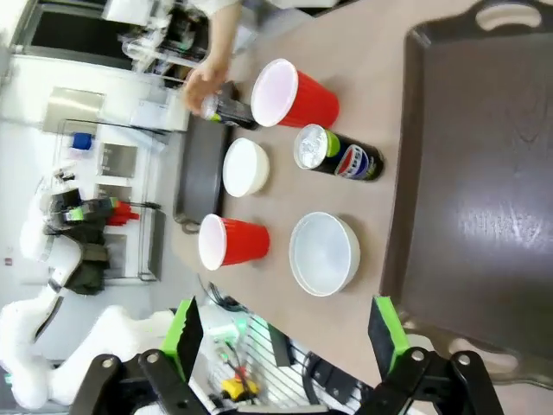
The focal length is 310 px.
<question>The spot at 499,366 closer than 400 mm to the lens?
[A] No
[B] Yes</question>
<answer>B</answer>
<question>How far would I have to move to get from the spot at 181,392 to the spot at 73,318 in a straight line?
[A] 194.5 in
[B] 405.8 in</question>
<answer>A</answer>
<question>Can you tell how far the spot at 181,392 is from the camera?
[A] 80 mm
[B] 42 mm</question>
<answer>A</answer>
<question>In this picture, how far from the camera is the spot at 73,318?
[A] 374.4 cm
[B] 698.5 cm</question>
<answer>A</answer>
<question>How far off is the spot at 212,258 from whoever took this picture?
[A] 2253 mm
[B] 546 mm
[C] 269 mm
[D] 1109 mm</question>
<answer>B</answer>
